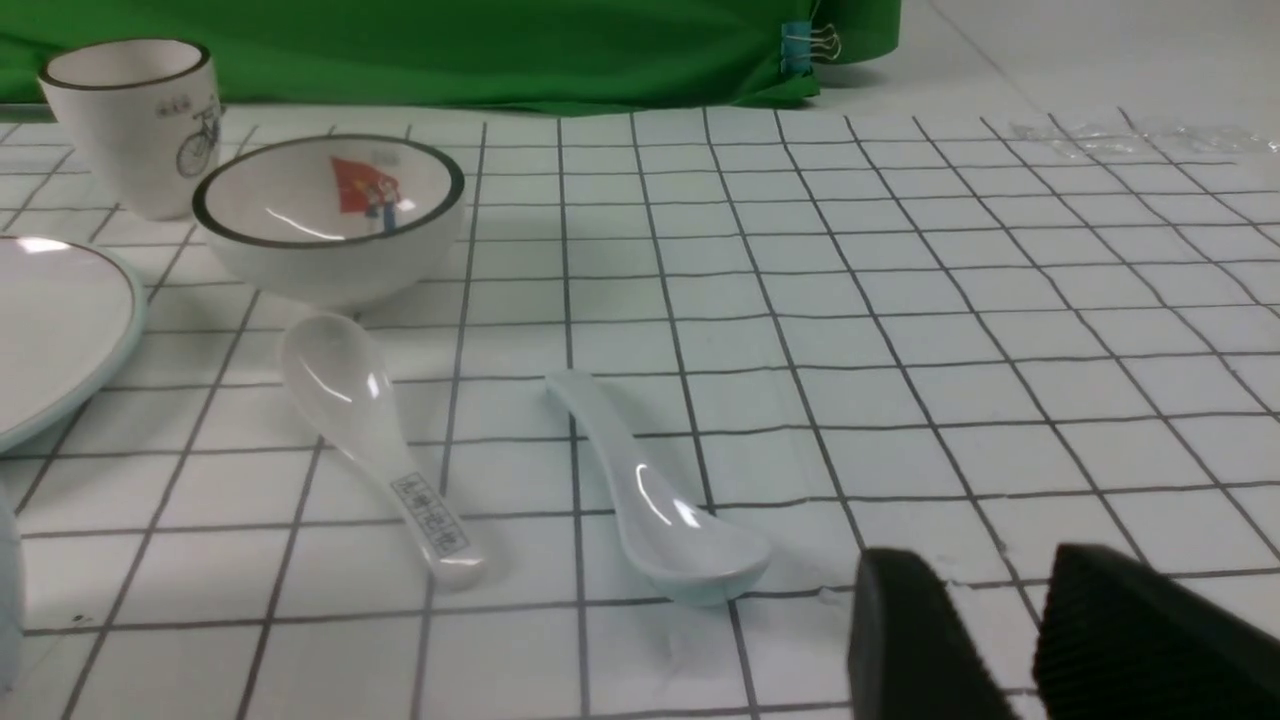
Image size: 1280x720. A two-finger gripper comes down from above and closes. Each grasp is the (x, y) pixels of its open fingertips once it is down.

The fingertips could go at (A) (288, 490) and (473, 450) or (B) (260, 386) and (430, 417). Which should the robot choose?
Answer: A

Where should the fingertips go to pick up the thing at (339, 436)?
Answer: [[332, 492], [442, 442]]

